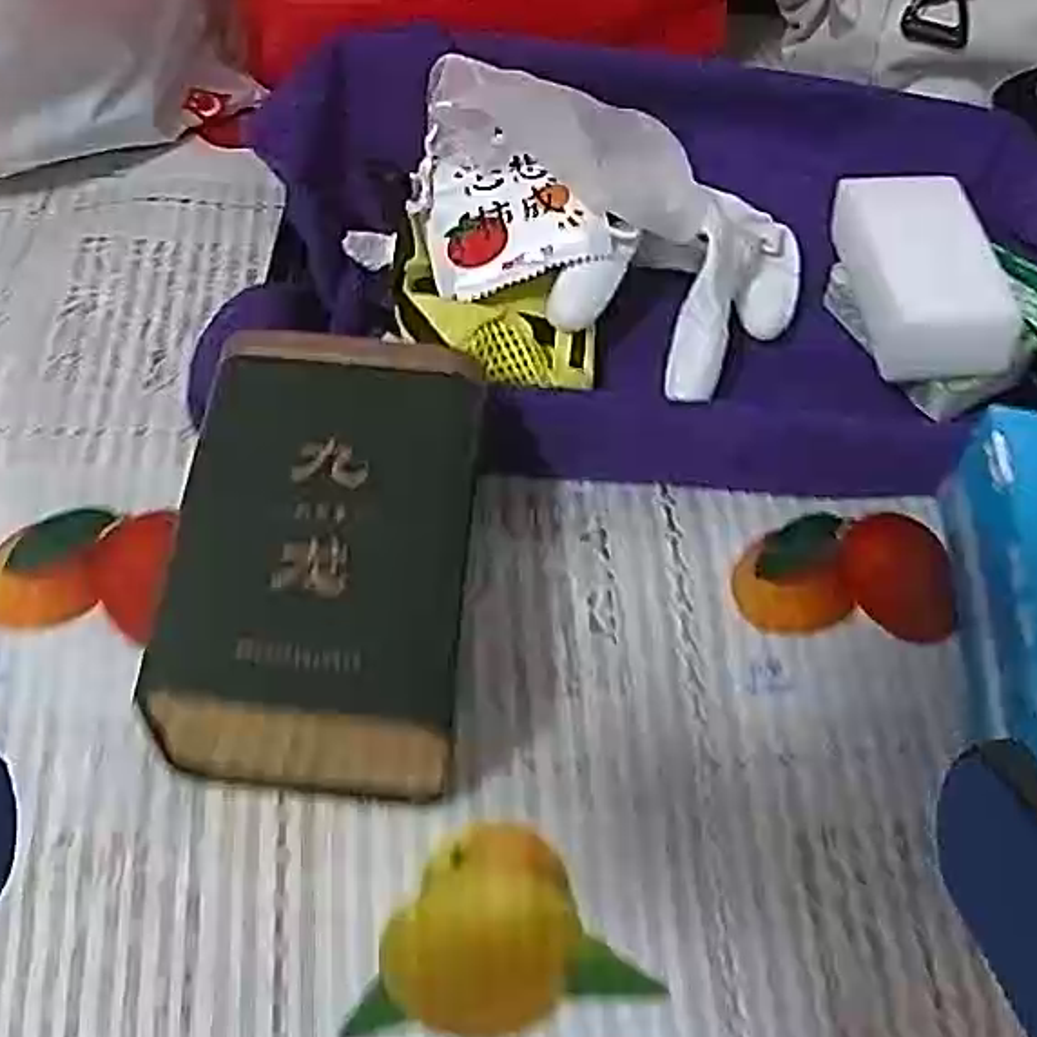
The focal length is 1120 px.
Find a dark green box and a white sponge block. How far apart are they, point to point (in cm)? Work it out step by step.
Dark green box: pixel (316, 582), depth ≈ 27.7 cm
White sponge block: pixel (923, 260), depth ≈ 37.5 cm
Offset across the image ≈ 22.4 cm
Depth offset = 37.5 − 27.7 = 9.8 cm
Straight-line distance = √(offset across the image² + depth offset²) = √(22.4² + 9.8²) = 24.4 cm
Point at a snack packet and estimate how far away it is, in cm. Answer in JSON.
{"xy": [504, 229], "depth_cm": 38.2}
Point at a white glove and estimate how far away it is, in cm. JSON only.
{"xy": [724, 274], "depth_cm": 38.7}
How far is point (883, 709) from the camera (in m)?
0.33
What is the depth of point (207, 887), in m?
0.28
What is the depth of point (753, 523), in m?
0.37
